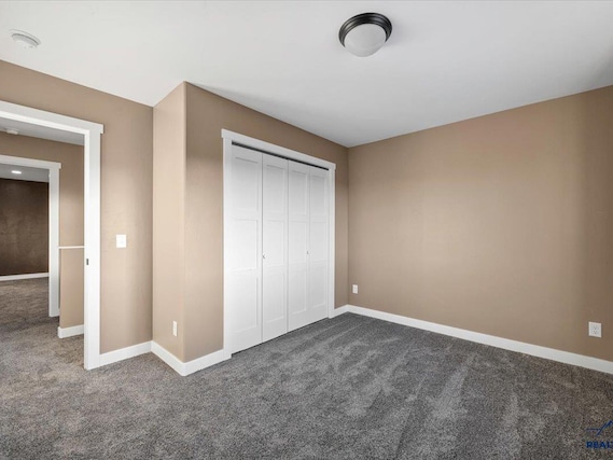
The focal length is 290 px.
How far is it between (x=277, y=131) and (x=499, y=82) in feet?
7.23

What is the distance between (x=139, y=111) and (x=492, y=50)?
3.15m

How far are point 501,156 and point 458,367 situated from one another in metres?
2.19

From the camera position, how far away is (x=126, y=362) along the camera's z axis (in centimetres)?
276

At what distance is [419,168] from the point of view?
3640 mm

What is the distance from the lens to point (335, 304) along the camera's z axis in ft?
13.8

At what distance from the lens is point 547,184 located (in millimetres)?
2749

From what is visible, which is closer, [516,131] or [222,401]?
[222,401]

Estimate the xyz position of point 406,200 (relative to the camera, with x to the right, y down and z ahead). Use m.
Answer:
(1.32, -0.38, 3.76)

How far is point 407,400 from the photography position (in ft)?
6.92

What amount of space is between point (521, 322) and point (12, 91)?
4941mm

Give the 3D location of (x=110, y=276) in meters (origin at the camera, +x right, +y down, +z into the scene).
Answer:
(-1.84, 0.44, 2.79)

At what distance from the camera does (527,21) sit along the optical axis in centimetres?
173

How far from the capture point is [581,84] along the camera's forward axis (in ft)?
8.01

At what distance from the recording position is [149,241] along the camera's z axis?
301 centimetres

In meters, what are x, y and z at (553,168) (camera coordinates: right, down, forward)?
(2.38, -0.59, 2.72)

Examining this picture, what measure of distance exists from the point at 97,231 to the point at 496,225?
3966mm

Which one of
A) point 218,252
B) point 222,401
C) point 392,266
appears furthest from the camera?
point 392,266

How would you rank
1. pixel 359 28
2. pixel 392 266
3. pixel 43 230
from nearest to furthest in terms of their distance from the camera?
1. pixel 359 28
2. pixel 392 266
3. pixel 43 230

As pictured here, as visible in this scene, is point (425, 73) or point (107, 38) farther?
point (425, 73)

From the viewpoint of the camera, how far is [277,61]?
7.32 feet

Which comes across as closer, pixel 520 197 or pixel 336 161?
pixel 520 197

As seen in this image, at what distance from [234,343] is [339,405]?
1294mm
